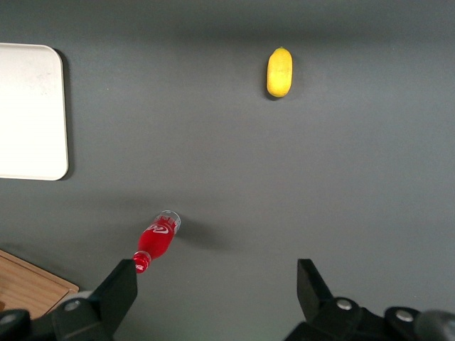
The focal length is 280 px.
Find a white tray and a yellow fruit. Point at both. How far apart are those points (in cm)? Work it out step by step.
White tray: pixel (28, 111), depth ≈ 55.9 cm
Yellow fruit: pixel (279, 72), depth ≈ 49.8 cm
Gap across the image ≈ 51.0 cm
Depth gap = 55.9 − 49.8 = 6.1 cm
Distance = √(gap across the image² + depth gap²) = √(51.0² + 6.1²) = 51.4 cm
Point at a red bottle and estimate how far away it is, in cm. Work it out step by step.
Position in the image: (158, 237)
Edge pixels: (143, 231), (165, 251)
Apparent size = √((165 − 143)² + (251 − 231)²) = 30 px
Real size ≈ 5.4 cm
Depth = focal length × real size ÷ apparent size = 280 × 5.4 ÷ 30 = 50.4 cm
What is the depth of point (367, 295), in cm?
63.6
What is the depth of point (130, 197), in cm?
59.3
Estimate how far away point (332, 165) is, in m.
0.580
